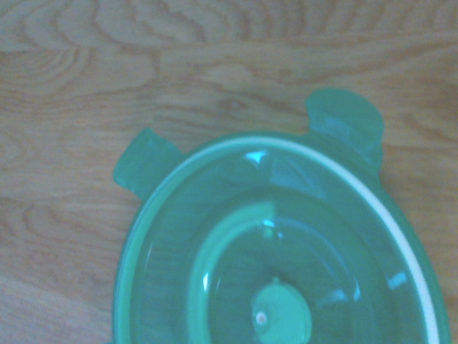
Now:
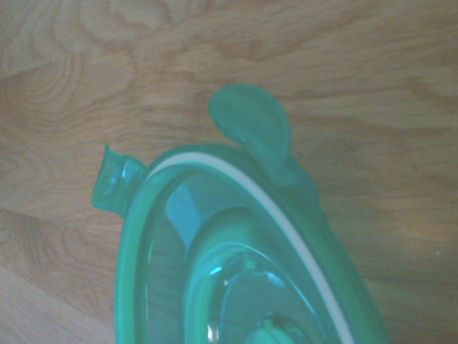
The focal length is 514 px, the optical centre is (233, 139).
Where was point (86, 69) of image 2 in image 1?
[93, 63]
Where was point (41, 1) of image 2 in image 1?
out of view
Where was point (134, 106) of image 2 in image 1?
[148, 102]
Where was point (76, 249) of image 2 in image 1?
[44, 224]
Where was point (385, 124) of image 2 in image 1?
[384, 140]
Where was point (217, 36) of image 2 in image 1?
[249, 60]
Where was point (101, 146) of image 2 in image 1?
[99, 131]
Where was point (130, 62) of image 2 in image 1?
[151, 65]
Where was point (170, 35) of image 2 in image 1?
[201, 51]
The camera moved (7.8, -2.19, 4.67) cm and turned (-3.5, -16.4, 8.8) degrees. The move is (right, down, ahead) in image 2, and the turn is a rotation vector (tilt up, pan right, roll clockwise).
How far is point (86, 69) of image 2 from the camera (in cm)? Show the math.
Same point in image 1: (93, 63)
Lens distortion: small
Corrected for the turn = (93, 63) rotated by (3.5, 16.4, -8.8) degrees = (230, 45)
Disparity in x = 230 - 86 = 144 px
Pixels from centre = 230 - 233 = -3 px
Depth = (focal length * move right - pixels from centre * move ahead) / disparity = (514 * 7.8 - (-3) * 4.67) / 144 = (4009.2 - (-14.01)) / 144 = 4023.21 / 144 = 27.9 cm
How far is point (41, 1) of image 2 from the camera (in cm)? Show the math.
Same point in image 1: out of view, so can't triangulate
Depth by eye ≈ 31.5 cm
